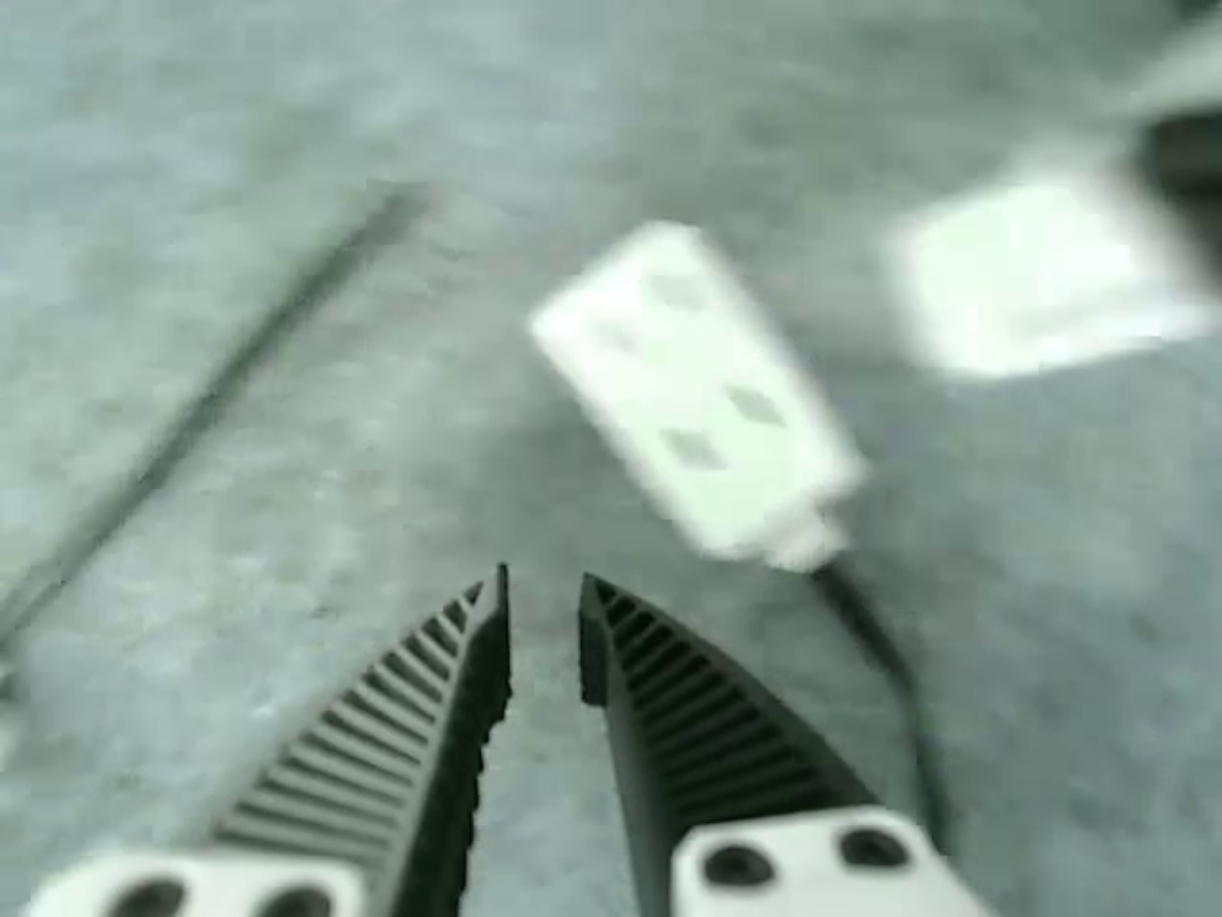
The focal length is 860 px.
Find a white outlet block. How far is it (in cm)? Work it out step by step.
Position in the image: (659, 342)
Edges: (599, 260), (816, 556)
Size in pixels = √((816 - 599)² + (556 - 260)²) = 367 px
True size ≈ 6.1 cm
Depth = focal length · true size / size in pixels = 860 · 6.1 / 367 = 14.3 cm
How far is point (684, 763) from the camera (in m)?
0.09
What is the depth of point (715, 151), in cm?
16.3
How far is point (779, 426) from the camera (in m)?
0.14
